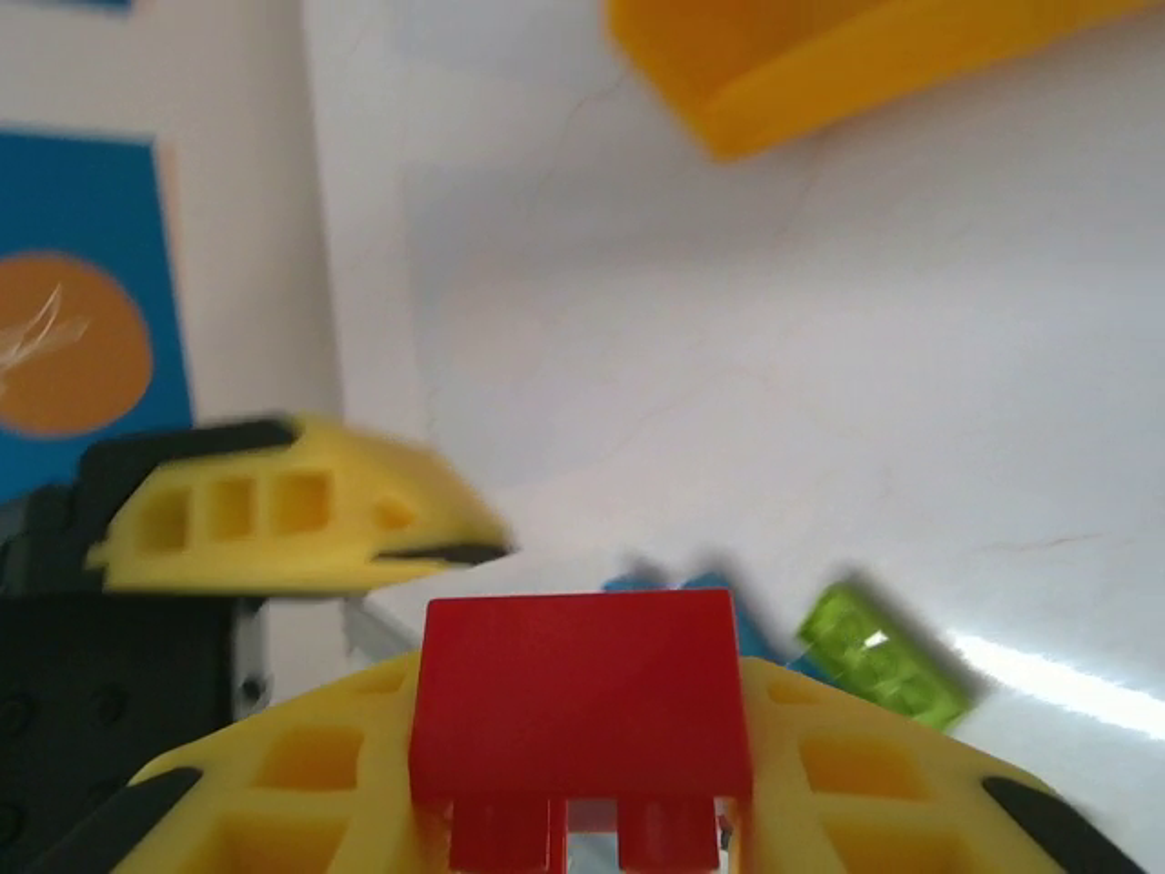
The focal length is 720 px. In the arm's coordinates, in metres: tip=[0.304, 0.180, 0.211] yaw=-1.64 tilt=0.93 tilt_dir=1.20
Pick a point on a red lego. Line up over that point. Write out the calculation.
Red lego: pixel (556, 700)
Spot straight below the gripper: (1112, 460)
Error right in the picture ≈ 0.014 m, ignoring height (the point only appears left of the landing spot because of the viewpoint)
Error up in the picture ≈ 0.013 m, ignoring height (the point only appears below the landing spot because of the viewpoint)
Picture right, in the arm's axes = (cos(yaw), sin(yaw)) = (cos(-1.64), sin(-1.64)) = (-0.069, -0.998)
Picture up, in the arm's axes = (-sin(yaw), cos(yaw)) = (0.998, -0.069)
Move = error right × picture right + error up × picture up = 0.014 × (-0.069, -0.998) + 0.013 × (0.998, -0.069) = (0.012, -0.015) m
Target = tip + move = (0.304, 0.180) + (0.012, -0.015) = (0.316, 0.165) m
Distance to move = √(0.012² + (-0.015)²) = 0.019 m
Lined up before the move (within 0.02 m)? 0.019 < 0.02, so yes
